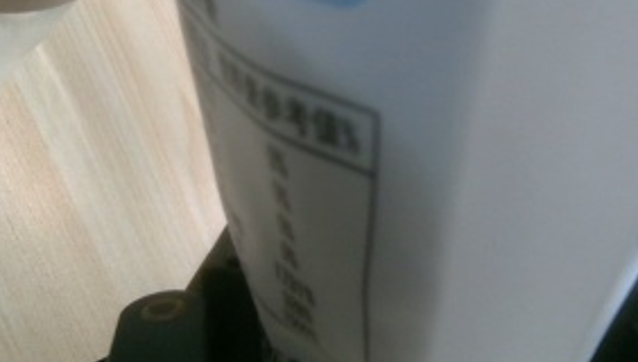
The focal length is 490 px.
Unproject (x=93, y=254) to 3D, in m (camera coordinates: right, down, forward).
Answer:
(-0.069, 0.023, 0.157)

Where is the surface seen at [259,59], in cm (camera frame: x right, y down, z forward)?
(-0.5, -1.1, 4.5)

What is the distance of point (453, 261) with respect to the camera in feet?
0.157

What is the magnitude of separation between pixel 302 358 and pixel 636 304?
48 mm

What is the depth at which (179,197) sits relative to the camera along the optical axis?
195 millimetres

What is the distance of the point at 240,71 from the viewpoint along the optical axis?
0.153 feet

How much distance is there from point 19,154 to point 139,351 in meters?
0.116

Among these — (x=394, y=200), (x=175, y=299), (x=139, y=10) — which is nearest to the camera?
(x=394, y=200)

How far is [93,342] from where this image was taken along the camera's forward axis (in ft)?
0.477

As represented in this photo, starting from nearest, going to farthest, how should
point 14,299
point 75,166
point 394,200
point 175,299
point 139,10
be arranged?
point 394,200, point 175,299, point 14,299, point 75,166, point 139,10

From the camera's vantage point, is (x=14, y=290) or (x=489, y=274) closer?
(x=489, y=274)

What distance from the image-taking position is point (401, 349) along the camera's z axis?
0.056m

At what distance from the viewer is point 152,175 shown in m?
0.190

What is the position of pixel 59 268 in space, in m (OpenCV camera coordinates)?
(-0.075, 0.025, 0.148)

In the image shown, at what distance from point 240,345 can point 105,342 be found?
0.306 ft

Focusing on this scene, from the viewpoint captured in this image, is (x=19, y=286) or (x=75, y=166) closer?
(x=19, y=286)

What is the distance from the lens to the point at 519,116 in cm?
4.1

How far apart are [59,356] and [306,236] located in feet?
0.383

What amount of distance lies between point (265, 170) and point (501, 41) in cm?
2.6

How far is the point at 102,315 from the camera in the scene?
15.1 centimetres

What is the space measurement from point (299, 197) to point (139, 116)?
165mm

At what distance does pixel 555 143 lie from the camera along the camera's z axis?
0.043 meters

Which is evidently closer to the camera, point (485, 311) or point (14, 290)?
point (485, 311)
